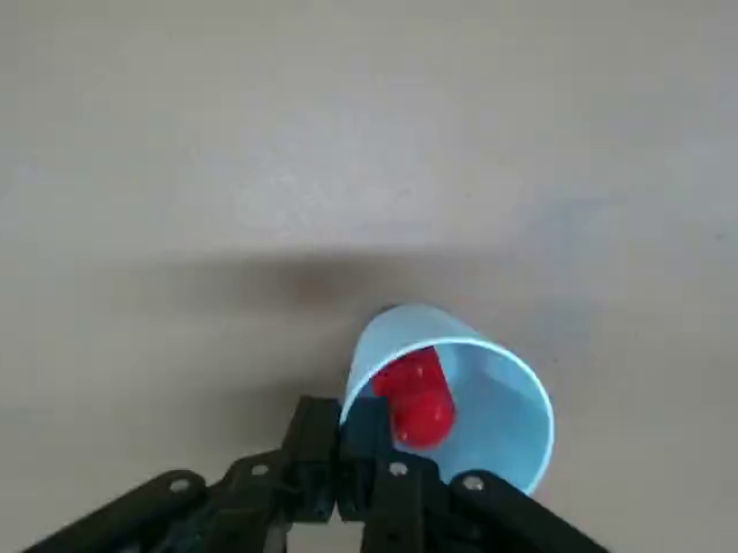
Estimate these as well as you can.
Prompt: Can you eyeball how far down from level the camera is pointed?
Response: 83°

